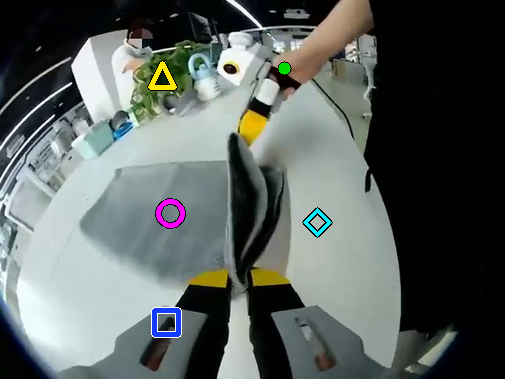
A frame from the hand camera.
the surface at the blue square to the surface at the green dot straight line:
10.8 inches.
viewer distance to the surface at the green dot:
7.2 inches.
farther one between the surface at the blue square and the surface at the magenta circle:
The surface at the magenta circle.
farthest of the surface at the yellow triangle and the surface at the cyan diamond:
The surface at the yellow triangle.
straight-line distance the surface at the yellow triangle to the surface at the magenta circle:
22.5 inches.
